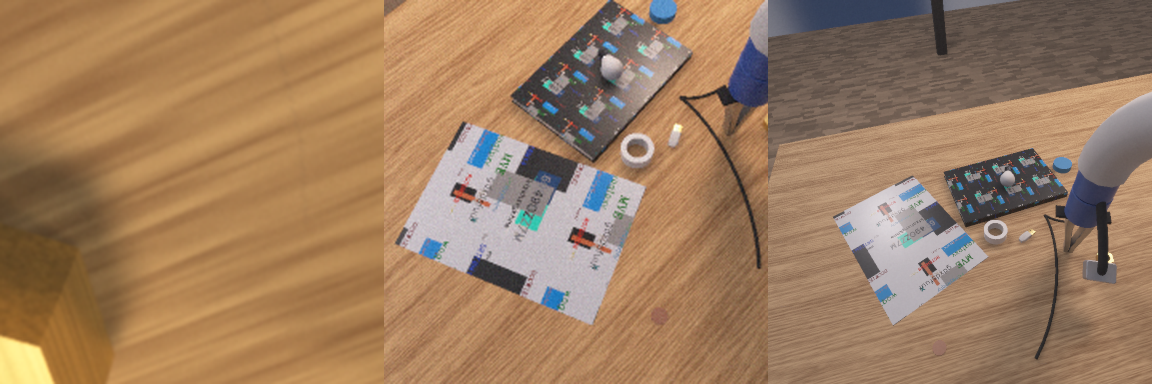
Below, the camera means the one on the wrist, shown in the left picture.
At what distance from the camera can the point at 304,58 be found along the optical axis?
0.231 ft

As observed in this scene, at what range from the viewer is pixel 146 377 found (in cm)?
9.6

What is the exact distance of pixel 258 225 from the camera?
0.082m

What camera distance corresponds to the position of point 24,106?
0.077 meters

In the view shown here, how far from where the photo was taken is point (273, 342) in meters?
0.090

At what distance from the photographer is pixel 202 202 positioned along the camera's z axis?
0.081 metres
